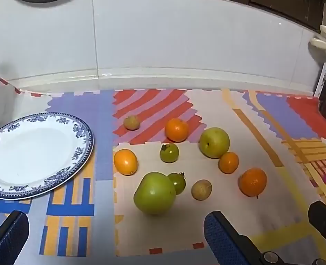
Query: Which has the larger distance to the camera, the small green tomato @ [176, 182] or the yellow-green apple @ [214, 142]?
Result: the yellow-green apple
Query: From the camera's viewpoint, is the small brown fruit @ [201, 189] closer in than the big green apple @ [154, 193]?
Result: nope
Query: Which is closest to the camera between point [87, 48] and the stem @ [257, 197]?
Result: the stem @ [257, 197]
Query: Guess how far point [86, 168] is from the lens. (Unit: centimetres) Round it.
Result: ~30 centimetres
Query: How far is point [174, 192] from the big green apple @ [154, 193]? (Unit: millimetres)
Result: ~28 millimetres
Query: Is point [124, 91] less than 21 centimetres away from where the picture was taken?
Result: nope
